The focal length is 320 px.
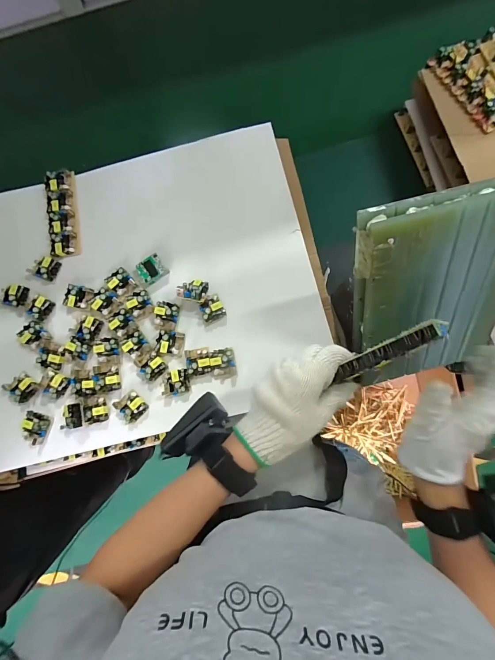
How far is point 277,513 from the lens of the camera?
0.290m

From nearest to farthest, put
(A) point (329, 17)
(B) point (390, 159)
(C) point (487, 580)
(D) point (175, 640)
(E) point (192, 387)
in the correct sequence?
(D) point (175, 640), (C) point (487, 580), (E) point (192, 387), (B) point (390, 159), (A) point (329, 17)

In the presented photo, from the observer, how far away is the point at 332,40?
0.688 m

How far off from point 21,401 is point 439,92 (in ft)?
2.399

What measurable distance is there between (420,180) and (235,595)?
59.1 cm

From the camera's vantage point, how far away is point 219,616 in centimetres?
19.3

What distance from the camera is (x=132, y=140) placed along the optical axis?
2.240 ft

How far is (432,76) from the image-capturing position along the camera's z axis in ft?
1.492

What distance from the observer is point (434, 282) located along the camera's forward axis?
0.365 metres

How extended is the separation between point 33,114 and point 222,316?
1.628ft

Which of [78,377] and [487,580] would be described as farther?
[78,377]

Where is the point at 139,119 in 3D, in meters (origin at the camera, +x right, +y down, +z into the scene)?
(-0.225, -0.439, 0.672)

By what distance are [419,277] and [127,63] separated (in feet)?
2.212

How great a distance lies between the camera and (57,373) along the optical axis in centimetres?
45.3

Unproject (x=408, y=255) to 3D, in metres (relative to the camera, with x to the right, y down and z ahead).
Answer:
(0.165, -0.076, 0.331)

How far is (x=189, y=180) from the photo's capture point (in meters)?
0.504

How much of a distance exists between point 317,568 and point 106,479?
2.173ft

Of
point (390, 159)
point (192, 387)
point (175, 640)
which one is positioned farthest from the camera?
point (390, 159)

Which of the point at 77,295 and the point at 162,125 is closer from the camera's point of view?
the point at 77,295

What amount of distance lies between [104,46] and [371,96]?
552 millimetres

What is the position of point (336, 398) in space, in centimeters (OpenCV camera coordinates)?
(9.0, 6.9, 32.6)

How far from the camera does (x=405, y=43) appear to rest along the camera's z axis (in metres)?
0.656

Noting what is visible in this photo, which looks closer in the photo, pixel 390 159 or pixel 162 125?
pixel 390 159
